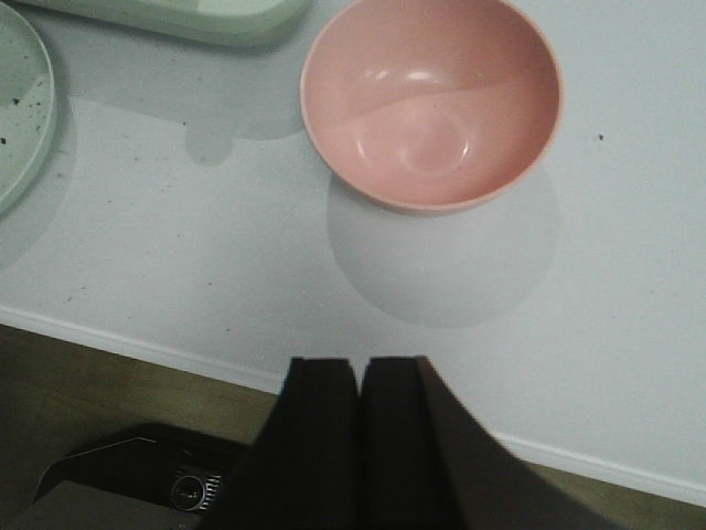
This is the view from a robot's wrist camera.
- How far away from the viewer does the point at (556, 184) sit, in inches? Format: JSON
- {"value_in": 12.6}
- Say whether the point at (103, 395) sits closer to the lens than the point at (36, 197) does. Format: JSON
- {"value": false}
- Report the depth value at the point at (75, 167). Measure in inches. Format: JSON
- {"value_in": 13.1}
